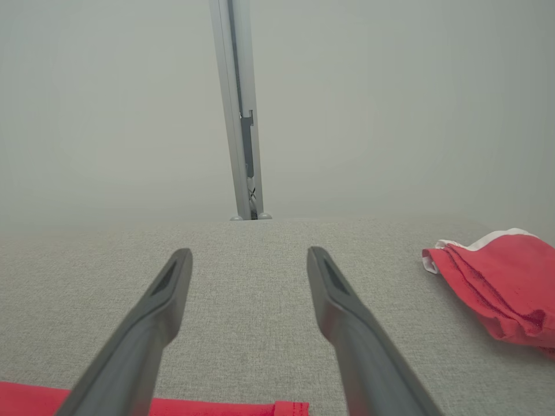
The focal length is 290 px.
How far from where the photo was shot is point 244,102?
66.7 cm

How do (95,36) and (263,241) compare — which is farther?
(95,36)

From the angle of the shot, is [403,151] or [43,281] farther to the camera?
[403,151]

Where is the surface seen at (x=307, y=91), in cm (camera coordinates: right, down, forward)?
(6.4, -25.5, 65.7)

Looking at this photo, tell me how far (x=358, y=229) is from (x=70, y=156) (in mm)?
721

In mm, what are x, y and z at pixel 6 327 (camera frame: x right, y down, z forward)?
(-266, 116, 239)

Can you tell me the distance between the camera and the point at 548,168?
28.19 inches

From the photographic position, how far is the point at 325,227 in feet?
1.389

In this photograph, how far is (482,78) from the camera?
25.39 inches

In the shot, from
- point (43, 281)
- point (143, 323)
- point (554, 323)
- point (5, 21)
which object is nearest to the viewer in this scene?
point (143, 323)

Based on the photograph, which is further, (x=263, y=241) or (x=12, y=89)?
(x=12, y=89)

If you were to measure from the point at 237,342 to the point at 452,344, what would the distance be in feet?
0.560

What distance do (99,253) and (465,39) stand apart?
772 mm

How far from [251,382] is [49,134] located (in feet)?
2.602

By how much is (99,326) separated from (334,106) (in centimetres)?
61.5

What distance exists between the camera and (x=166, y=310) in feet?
0.241

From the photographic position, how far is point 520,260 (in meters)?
0.275

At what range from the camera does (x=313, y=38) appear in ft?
2.026

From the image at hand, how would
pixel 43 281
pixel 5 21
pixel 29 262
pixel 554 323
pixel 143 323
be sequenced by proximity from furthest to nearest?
pixel 5 21, pixel 29 262, pixel 43 281, pixel 554 323, pixel 143 323

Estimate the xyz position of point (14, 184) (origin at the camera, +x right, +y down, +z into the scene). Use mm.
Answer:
(-727, -70, 710)

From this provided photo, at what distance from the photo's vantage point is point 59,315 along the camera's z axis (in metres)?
0.253

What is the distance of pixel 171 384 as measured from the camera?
19.0 cm

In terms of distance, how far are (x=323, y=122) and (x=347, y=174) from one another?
139 mm
